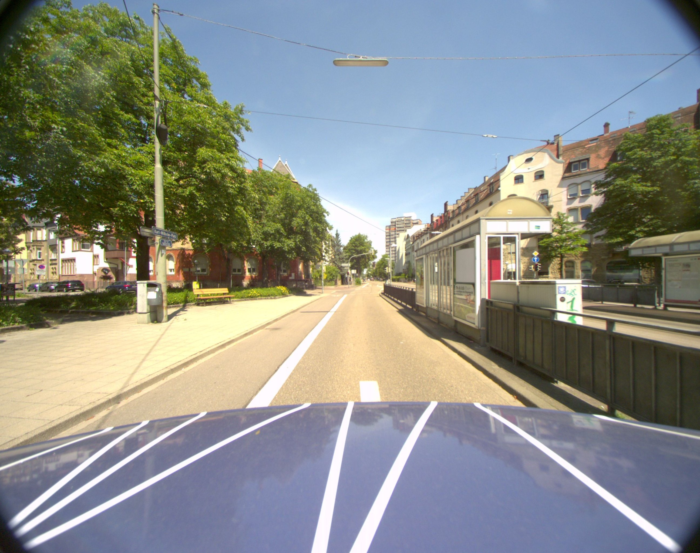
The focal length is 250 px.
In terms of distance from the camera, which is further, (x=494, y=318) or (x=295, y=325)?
(x=295, y=325)

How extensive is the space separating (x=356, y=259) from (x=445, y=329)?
5642 cm

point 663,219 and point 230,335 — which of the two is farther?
point 663,219

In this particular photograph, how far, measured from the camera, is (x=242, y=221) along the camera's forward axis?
1596 centimetres

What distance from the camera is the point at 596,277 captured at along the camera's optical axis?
31660mm

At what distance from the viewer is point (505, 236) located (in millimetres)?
4770

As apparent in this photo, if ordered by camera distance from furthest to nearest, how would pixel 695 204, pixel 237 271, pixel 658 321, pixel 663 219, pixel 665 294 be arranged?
1. pixel 237 271
2. pixel 663 219
3. pixel 695 204
4. pixel 665 294
5. pixel 658 321

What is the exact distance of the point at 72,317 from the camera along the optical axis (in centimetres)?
965

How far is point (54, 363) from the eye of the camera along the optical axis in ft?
15.0

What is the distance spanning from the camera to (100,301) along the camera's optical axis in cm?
1056

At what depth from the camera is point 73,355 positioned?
5.01 meters

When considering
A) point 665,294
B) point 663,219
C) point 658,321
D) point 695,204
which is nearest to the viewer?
point 658,321

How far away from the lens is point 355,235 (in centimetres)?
6115

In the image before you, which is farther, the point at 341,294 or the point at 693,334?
the point at 341,294

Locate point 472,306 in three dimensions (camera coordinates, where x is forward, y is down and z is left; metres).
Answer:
(5.03, 0.56, -2.48)

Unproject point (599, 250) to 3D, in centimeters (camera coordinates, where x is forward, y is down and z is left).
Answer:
(3145, -371, -3180)

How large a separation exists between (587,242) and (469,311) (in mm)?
39885

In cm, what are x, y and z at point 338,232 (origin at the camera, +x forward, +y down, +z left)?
(5744, -1083, 295)

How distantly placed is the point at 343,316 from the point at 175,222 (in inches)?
437

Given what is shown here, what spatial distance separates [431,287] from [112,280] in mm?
54280

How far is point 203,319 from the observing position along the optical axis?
953 centimetres

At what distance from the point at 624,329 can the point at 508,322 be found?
276 inches

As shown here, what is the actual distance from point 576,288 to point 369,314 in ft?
39.1
